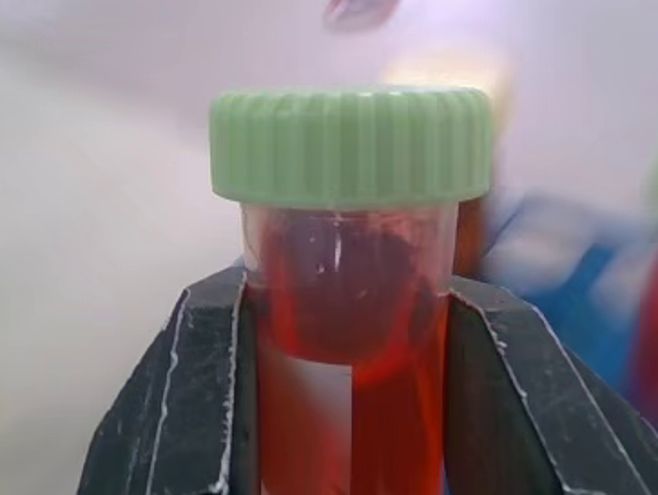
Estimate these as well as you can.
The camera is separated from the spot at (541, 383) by 7 centimeters.
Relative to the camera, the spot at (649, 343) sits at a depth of 18 centimeters.
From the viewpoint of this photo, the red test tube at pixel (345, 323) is 8 centimeters away.
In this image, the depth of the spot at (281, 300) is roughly 8 centimeters.
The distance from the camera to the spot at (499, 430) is 7 centimeters.
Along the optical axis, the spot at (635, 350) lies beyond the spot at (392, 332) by 11 centimeters.
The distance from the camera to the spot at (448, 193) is 8 centimeters.
